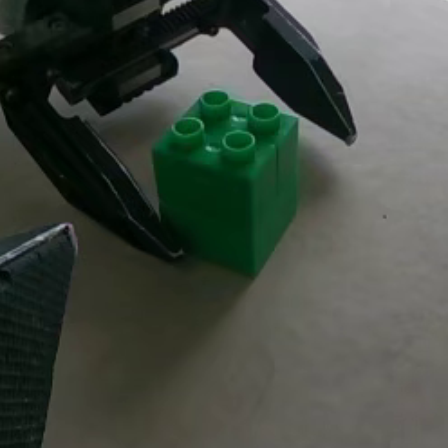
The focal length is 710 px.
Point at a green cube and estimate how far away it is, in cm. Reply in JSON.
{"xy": [228, 156], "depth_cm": 18.8}
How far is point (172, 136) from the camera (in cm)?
19.4
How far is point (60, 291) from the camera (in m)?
0.095
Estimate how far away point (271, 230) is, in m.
0.210
